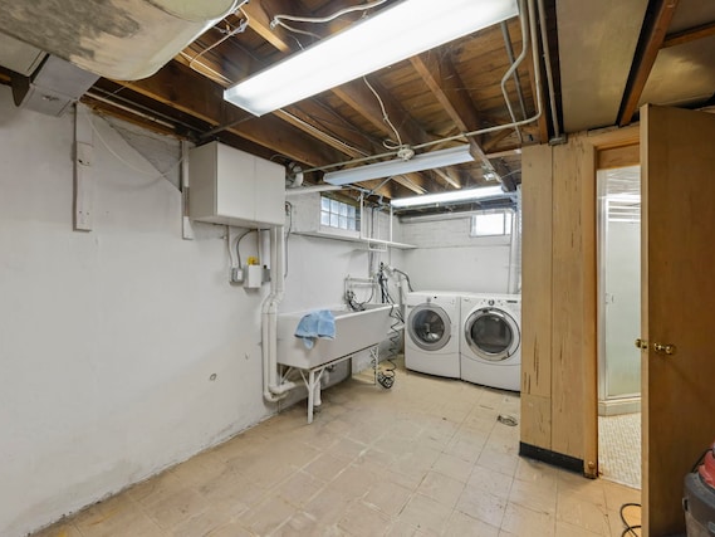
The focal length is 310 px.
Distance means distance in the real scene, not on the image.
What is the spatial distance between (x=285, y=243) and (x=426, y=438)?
221 cm

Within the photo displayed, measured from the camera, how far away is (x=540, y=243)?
84.3 inches

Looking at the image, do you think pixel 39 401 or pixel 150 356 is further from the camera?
pixel 150 356

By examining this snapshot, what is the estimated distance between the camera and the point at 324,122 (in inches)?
88.3

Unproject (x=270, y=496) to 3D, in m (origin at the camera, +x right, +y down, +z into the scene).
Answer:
(-0.53, 1.40, 1.93)

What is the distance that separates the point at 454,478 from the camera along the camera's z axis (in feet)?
6.68

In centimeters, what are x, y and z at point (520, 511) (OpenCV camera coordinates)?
(94, 140, 174)

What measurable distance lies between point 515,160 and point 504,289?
6.70ft

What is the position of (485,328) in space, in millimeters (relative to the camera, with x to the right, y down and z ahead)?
(1550, 725, 3647)

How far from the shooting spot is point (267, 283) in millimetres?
2914

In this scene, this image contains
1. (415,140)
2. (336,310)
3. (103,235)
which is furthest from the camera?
(336,310)

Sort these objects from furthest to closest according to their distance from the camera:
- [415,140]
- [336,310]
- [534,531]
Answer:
[336,310] > [415,140] > [534,531]

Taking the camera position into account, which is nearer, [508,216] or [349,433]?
[349,433]

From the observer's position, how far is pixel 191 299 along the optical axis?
7.86 ft

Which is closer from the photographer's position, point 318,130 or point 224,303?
point 318,130

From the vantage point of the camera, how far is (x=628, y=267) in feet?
9.71

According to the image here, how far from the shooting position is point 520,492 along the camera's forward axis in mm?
1885

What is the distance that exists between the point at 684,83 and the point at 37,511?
4076mm

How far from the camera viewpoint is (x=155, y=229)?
2.19 meters

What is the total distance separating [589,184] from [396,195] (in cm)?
246

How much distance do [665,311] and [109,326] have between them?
305cm

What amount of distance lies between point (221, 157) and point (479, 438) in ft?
9.64

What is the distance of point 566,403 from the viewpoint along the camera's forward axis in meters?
2.06
